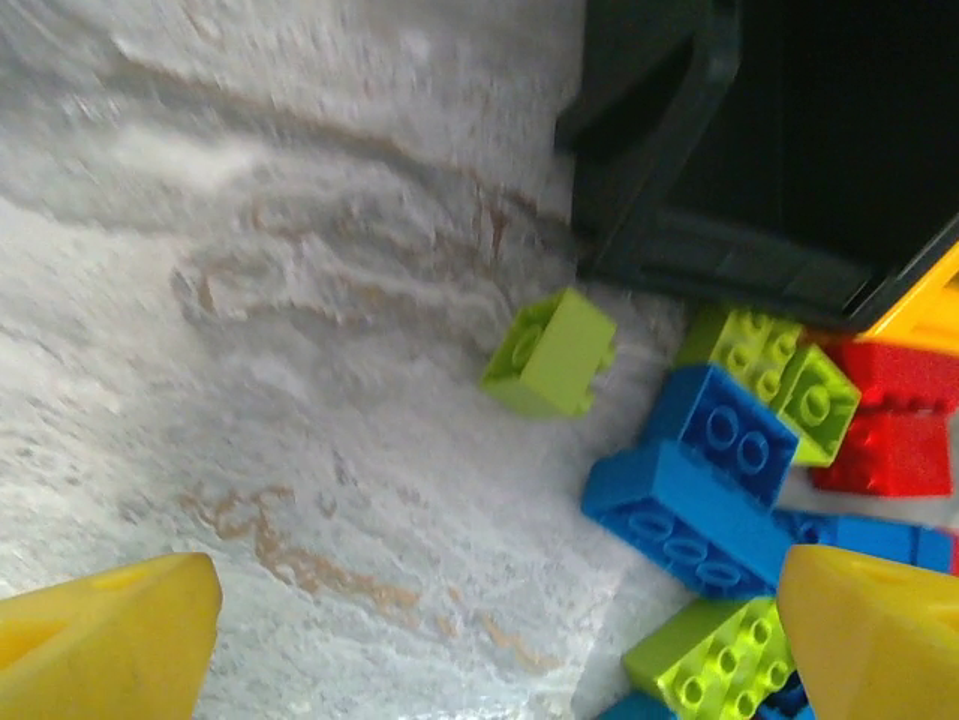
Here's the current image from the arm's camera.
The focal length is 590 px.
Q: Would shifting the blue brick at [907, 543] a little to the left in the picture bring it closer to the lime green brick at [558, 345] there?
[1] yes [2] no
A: [1] yes
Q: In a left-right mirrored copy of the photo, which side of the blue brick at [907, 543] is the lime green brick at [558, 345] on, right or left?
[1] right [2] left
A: [1] right
